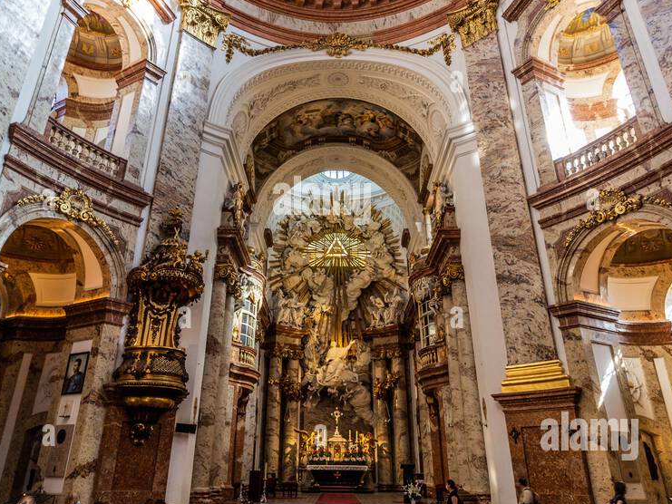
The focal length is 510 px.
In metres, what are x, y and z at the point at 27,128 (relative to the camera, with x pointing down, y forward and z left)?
(-1.91, 7.60, 4.75)

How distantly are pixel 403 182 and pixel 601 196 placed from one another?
29.4 feet

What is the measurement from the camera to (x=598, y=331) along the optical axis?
8.92 m

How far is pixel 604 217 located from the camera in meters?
8.54

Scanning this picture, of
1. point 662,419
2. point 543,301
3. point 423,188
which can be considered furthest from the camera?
point 423,188

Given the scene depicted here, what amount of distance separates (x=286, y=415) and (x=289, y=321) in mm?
3546

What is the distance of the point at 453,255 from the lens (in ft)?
37.8

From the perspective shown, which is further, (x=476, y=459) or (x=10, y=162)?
(x=476, y=459)

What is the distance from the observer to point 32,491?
8.13m

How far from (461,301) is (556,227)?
284 cm

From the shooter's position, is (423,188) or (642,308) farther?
(423,188)

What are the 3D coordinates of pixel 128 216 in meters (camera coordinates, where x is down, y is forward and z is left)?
(-0.66, 9.13, 3.82)

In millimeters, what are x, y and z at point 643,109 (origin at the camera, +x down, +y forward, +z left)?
(-2296, 8209, -4914)

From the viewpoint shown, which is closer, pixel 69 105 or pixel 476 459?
pixel 476 459

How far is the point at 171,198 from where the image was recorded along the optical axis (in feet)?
32.6

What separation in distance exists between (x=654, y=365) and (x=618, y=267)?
226 cm

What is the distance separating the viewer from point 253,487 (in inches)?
644

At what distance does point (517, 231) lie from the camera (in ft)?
32.3

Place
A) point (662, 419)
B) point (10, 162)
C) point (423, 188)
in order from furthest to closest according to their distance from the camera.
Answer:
point (423, 188) > point (662, 419) > point (10, 162)

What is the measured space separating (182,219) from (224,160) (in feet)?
7.48

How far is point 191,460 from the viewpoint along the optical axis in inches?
357

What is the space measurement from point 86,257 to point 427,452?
12226mm

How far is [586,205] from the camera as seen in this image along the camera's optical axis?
8860 mm
